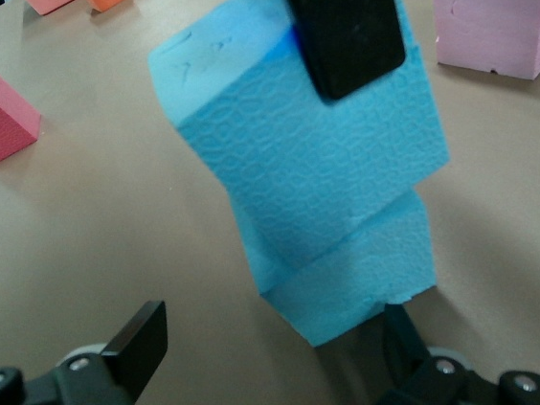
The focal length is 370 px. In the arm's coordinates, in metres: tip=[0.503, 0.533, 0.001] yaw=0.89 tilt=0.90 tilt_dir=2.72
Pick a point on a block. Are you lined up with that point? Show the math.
Block: at (506, 2)
Where the gripper would land if lowered straight down: (287, 320)
Gap right in the image: about 0.143 m
Gap up in the image: about 0.139 m
Image right, in the arm's axes = (cos(yaw), sin(yaw)) = (cos(0.89), sin(0.89)) = (0.629, 0.777)
Image up, in the arm's axes = (-sin(yaw), cos(yaw)) = (-0.777, 0.629)
Move = gap right * image right + gap up * image up = 0.143 * (0.629, 0.777) + 0.139 * (-0.777, 0.629) = (-0.018, 0.199) m
Goal = tip + move = (0.503, 0.533) + (-0.018, 0.199) = (0.485, 0.732) m
Length of the move = sqrt((-0.018)^2 + 0.199^2) = 0.200 m
Lined up (within 0.02 m)? 0.200 >= 0.02, so no
